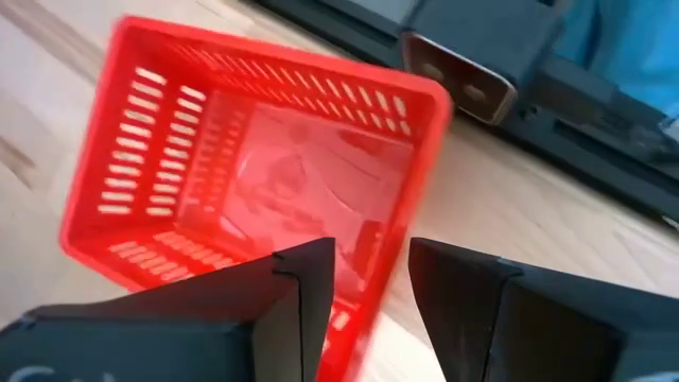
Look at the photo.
Prompt: which one closer to camera, pixel 230,155 or pixel 82,105?
Response: pixel 230,155

Prompt: Need the farther of pixel 626,358 and pixel 126,52 from the camera.
Response: pixel 126,52

Prompt: Looking at this photo, what's the depth of pixel 37,191? A rough figure will do.
Response: around 31 centimeters

Prompt: in the picture how much farther away pixel 54,113 is than pixel 85,189
A rough figure will do.
Response: around 12 centimeters

